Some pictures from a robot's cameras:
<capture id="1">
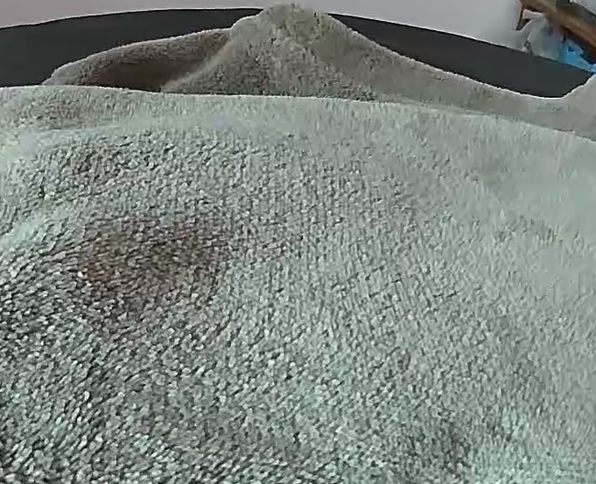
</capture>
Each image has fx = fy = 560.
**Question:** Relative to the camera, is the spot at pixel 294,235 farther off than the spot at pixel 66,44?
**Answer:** no

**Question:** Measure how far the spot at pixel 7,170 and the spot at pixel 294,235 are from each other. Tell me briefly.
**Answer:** About 0.075 m apart.

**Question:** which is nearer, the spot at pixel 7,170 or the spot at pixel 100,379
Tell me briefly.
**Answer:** The spot at pixel 100,379, it seems.

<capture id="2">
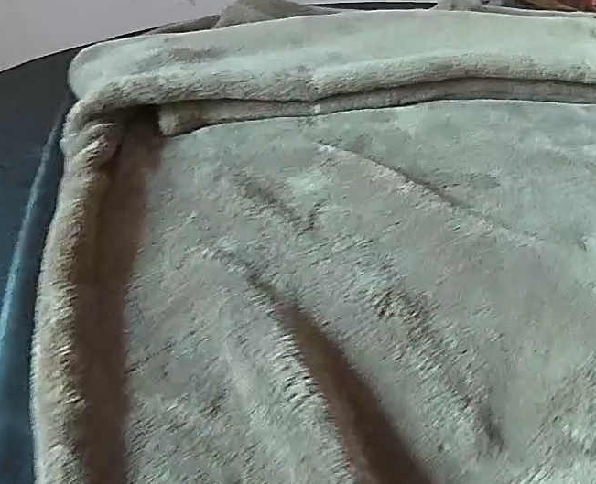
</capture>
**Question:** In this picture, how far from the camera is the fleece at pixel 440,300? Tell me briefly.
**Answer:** Maybe 0.175 m.

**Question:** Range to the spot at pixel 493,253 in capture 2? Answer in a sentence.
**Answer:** It's roughly 0.191 m from the lens.

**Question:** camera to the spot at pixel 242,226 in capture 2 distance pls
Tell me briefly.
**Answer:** Roughly 0.219 m.

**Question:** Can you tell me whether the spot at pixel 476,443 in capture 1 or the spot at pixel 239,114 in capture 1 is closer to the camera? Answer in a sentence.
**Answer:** It's the spot at pixel 476,443 in capture 1.

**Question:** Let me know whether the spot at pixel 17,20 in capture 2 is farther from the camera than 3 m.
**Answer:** no

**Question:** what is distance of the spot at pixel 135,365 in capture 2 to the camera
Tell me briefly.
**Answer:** Roughly 0.163 m.

